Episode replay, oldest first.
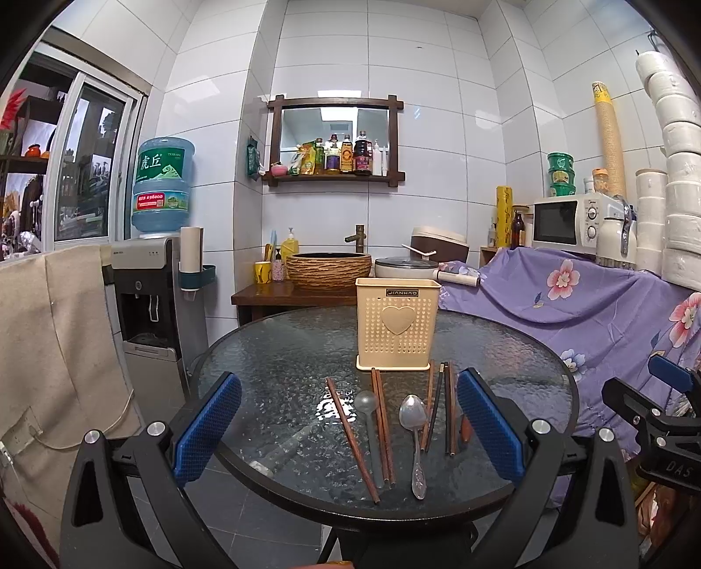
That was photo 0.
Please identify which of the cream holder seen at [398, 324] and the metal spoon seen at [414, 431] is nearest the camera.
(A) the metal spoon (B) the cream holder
A

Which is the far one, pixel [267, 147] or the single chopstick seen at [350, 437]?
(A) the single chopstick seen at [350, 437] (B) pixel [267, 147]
B

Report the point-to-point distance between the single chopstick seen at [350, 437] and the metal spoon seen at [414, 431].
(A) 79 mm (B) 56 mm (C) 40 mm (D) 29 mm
A

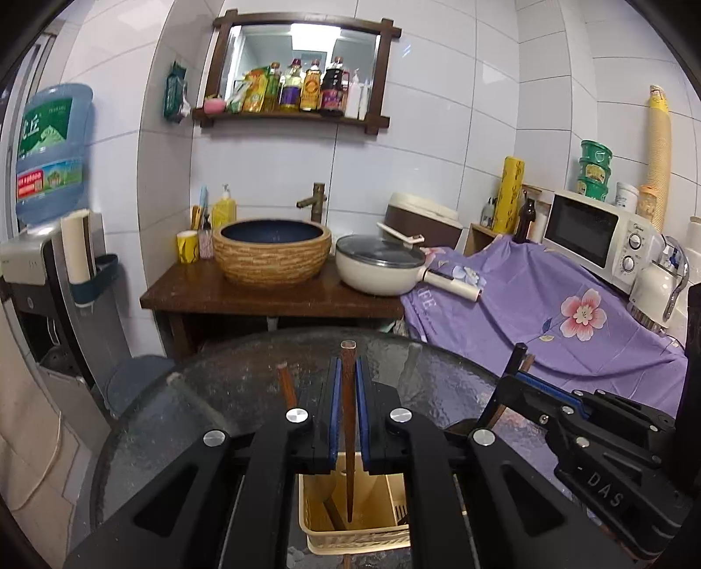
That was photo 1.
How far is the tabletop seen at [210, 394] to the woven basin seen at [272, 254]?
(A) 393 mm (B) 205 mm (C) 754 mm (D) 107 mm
A

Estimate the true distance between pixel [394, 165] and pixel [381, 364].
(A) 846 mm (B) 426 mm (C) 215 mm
A

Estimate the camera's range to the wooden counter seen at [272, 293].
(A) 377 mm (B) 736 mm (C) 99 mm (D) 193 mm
B

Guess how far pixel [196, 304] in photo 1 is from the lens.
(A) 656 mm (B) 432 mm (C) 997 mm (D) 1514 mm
A

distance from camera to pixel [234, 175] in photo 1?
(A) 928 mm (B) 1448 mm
A

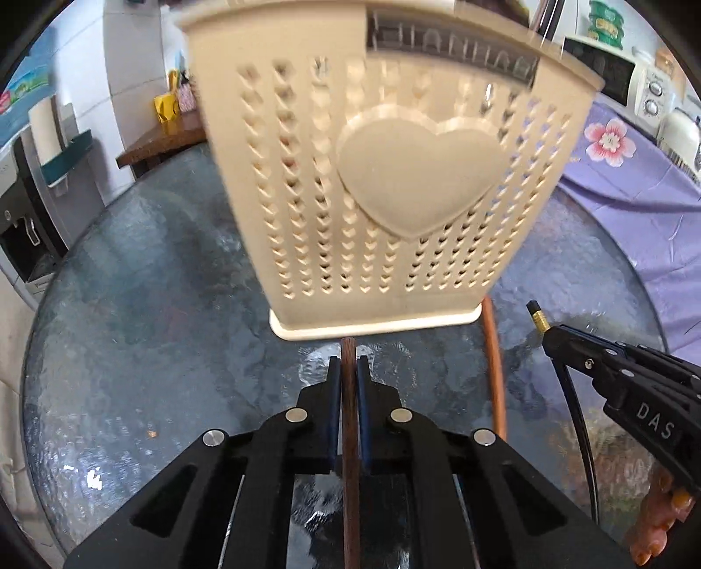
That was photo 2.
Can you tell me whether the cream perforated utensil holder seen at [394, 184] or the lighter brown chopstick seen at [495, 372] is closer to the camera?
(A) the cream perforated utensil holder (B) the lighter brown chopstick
A

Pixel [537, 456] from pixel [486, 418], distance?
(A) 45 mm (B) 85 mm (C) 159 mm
A

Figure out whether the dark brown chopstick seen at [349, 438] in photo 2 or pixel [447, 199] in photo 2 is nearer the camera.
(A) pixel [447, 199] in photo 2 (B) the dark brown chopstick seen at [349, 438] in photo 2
A

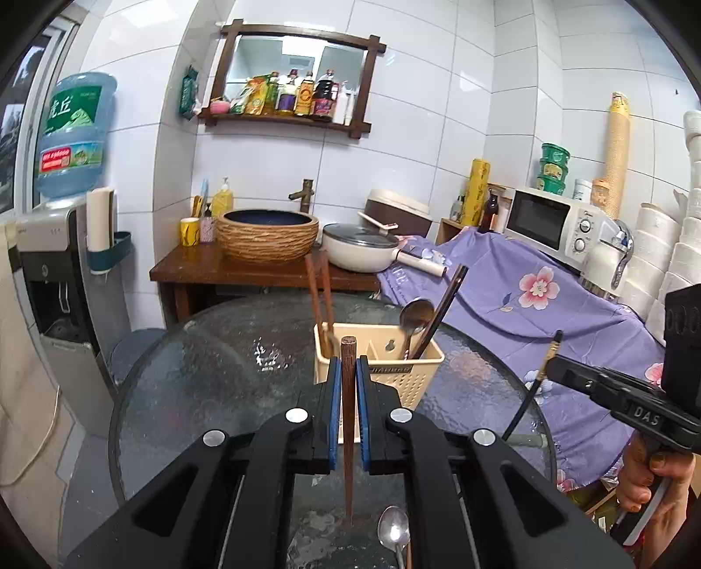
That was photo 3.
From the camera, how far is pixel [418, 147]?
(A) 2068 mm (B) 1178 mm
B

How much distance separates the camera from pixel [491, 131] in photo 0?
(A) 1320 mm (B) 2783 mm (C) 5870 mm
A

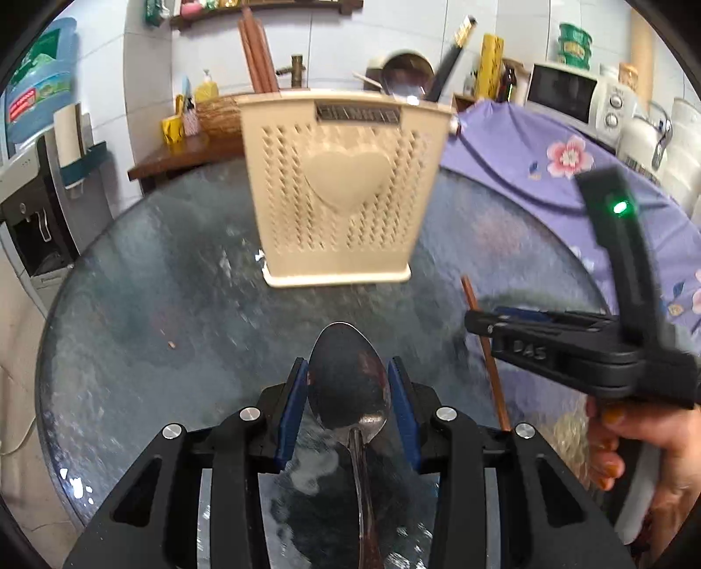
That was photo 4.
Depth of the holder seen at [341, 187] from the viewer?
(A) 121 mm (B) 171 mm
B

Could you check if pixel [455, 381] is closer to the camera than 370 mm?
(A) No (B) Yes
B

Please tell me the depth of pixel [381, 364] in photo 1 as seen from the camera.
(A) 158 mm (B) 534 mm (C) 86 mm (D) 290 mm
B

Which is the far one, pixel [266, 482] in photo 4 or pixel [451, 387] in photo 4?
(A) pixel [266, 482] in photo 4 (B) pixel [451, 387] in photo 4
B

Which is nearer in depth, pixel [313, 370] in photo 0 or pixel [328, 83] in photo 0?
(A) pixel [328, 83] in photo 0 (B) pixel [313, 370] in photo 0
B

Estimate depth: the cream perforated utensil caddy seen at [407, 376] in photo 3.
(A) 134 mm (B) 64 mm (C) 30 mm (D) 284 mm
D

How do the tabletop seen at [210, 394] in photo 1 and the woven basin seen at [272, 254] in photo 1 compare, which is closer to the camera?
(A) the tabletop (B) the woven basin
A

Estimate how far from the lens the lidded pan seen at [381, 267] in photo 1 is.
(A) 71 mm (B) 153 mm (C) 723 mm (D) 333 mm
C

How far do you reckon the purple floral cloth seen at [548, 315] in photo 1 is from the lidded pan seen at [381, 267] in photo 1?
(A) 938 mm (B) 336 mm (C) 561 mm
C

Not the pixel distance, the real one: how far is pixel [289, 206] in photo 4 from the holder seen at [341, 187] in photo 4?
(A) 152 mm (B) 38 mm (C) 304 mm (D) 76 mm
B

